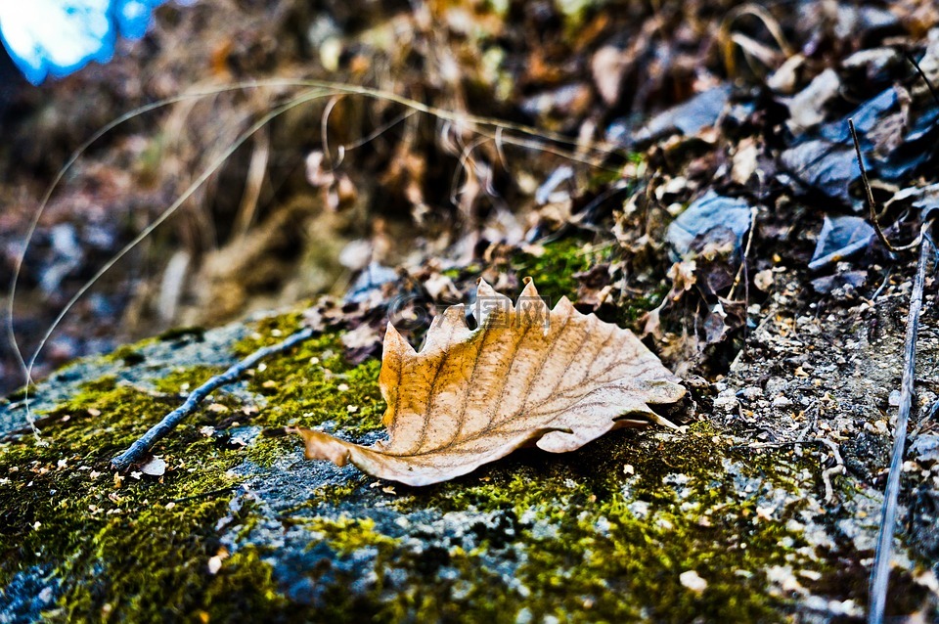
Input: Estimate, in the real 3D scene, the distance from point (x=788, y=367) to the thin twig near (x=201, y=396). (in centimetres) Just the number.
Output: 16.8
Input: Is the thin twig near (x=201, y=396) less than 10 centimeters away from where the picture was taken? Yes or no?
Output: no
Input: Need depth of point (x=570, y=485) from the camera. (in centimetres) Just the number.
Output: 14.8
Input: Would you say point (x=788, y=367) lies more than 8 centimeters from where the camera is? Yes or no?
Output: yes
